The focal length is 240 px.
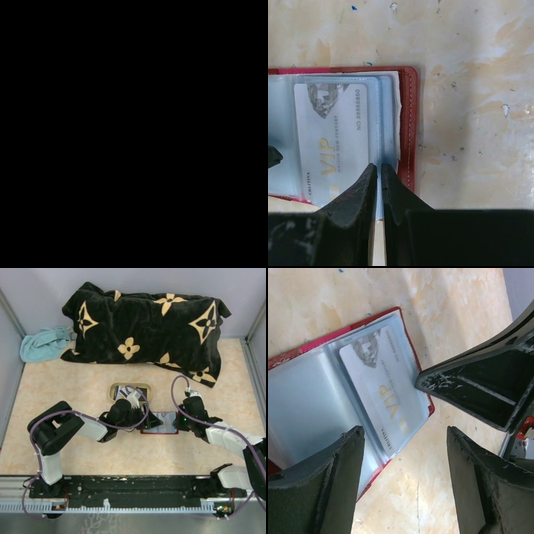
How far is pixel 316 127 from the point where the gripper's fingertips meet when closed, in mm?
50

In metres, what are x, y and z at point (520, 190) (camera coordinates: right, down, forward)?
(0.067, 0.033, 0.138)

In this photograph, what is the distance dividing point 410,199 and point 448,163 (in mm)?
64

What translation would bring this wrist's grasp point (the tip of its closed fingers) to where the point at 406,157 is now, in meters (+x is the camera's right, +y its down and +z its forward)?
(0.016, -0.006, 0.002)

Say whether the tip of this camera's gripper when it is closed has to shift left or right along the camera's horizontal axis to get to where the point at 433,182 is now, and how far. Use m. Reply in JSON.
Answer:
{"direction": "right", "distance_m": 0.033}

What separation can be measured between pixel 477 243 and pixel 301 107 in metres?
0.15

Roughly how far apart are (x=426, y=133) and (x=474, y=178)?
0.128ft

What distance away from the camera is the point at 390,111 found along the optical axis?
143 millimetres

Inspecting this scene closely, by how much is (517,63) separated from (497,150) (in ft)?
0.15

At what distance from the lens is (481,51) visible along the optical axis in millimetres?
129

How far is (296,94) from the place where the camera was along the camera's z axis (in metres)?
0.15

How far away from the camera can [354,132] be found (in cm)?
14.8

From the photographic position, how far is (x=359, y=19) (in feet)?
0.47

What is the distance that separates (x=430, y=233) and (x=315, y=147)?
0.14m

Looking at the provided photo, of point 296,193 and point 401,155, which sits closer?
point 401,155

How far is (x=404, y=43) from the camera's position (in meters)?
0.14

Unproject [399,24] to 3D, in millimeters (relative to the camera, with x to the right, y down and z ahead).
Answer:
(-1, -63, 138)

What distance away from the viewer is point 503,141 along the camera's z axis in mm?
136

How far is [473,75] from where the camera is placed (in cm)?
13.3

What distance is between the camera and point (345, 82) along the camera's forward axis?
14.2 centimetres

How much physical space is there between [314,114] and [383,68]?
0.175 ft

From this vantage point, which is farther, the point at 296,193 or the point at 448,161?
the point at 296,193

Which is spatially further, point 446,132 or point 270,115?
point 270,115

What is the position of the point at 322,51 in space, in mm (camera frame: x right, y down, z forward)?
(-52, -54, 157)

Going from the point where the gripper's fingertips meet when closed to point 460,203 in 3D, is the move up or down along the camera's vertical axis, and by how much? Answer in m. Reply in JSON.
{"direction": "down", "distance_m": 0.022}
